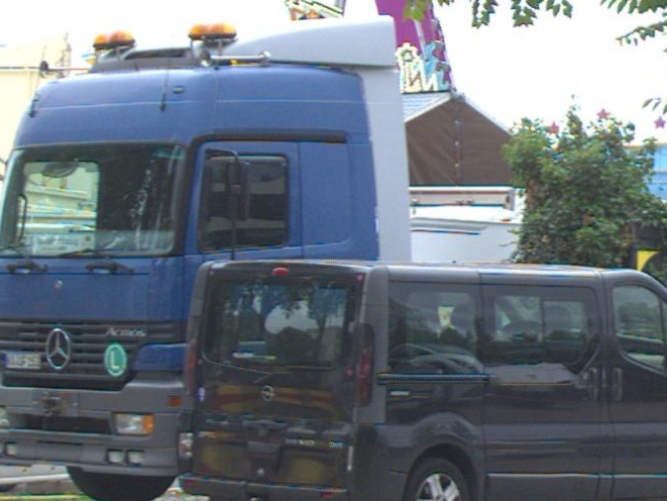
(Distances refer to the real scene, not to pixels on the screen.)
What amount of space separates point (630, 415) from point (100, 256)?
4.44 m

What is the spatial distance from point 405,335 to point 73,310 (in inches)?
169

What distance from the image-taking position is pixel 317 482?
2302 centimetres

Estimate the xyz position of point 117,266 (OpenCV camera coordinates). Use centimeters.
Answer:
(-161, 12, 2586)

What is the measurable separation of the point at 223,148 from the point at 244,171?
0.22 metres

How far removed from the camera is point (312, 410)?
2326cm

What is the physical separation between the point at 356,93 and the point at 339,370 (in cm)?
384

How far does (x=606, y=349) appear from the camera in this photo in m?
24.4

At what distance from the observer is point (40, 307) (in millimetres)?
26649

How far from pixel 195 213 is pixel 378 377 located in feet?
18.0

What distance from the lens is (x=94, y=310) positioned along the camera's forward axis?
85.4 feet

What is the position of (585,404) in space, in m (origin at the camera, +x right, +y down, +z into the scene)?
(1.75, 1.06, 23.94)

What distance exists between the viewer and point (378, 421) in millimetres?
22762

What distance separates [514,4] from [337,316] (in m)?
7.71

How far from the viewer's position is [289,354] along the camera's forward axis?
2344cm

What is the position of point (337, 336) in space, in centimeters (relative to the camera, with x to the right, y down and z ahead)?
(2, 58, 2327)

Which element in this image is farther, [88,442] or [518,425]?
[88,442]

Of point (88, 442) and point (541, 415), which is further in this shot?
point (88, 442)

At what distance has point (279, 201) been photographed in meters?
26.5

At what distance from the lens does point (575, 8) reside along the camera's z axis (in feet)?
56.3

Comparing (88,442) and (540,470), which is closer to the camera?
(540,470)
